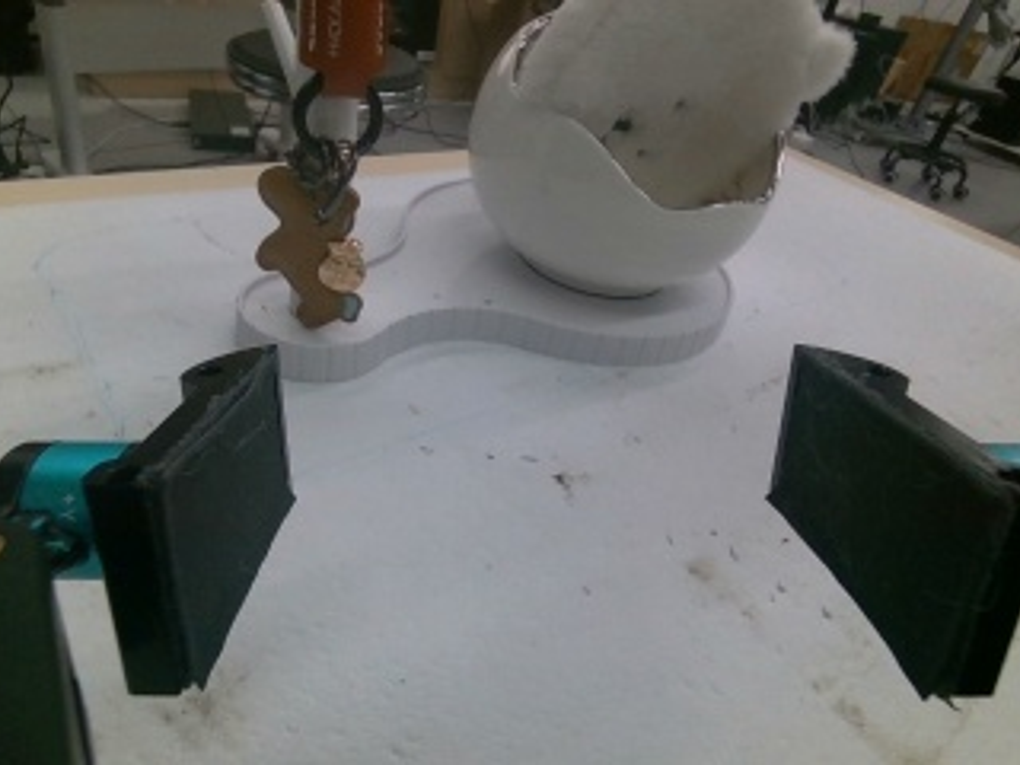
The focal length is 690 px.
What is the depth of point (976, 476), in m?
0.067
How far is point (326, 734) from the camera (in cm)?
15.6
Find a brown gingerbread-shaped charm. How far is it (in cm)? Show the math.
Pixel: (310, 250)
Opposite edges: (309, 192), (309, 326)
Size in the image = 326 - 192 = 134 px
True size ~ 5.0 cm
Distance = focal length * true size / size in the image = 690 * 5.0 / 134 = 25.7 cm
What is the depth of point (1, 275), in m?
0.272
